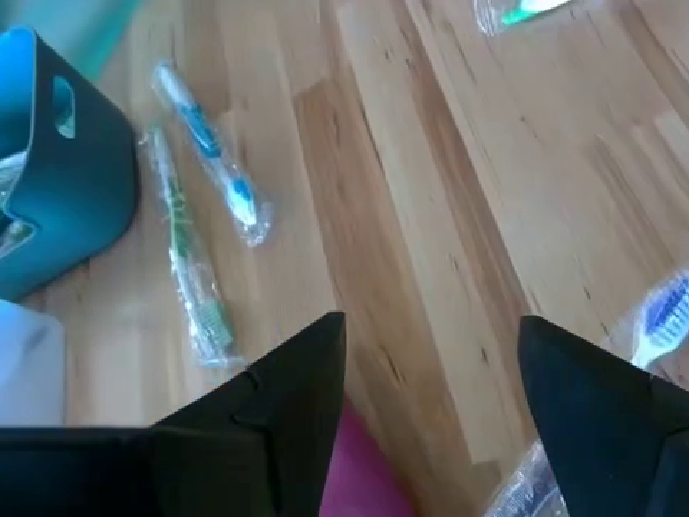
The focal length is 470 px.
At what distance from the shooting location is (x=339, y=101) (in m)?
0.28

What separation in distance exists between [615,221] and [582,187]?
2.1 centimetres

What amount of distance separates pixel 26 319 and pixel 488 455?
291mm

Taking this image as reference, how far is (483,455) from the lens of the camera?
18.3cm

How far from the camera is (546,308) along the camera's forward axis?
0.19 m

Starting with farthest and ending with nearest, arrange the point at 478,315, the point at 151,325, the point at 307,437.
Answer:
the point at 151,325, the point at 478,315, the point at 307,437

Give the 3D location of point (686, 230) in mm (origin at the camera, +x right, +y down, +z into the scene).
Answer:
(135, -11, 170)

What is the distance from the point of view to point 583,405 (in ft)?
0.24

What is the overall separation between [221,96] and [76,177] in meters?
0.11

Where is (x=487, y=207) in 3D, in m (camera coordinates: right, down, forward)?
(0.068, -0.024, 0.214)

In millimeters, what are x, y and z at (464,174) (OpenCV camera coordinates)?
(59, -41, 225)

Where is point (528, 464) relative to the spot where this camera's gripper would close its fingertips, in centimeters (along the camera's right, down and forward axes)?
(5.1, 6.0, 6.5)

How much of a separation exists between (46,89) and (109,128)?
4.8cm

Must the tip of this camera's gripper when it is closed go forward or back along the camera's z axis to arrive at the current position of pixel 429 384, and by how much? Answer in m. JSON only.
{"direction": "forward", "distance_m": 0.094}

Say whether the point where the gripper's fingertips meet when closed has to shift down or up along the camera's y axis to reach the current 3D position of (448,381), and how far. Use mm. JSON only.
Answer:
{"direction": "down", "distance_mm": 34}

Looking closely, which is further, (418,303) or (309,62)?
(309,62)

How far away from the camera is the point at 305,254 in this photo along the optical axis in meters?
0.26

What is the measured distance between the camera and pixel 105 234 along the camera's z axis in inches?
12.61

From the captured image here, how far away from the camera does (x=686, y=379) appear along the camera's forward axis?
156 mm

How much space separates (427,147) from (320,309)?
0.10m

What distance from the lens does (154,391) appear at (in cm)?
27.9

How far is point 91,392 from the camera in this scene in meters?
0.30

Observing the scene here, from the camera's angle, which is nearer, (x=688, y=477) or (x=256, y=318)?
(x=688, y=477)

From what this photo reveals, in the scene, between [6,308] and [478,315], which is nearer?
[478,315]

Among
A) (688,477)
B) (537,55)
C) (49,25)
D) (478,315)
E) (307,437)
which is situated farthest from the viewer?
(49,25)

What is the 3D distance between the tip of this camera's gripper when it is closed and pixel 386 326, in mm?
114

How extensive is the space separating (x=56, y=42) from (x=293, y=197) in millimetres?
295
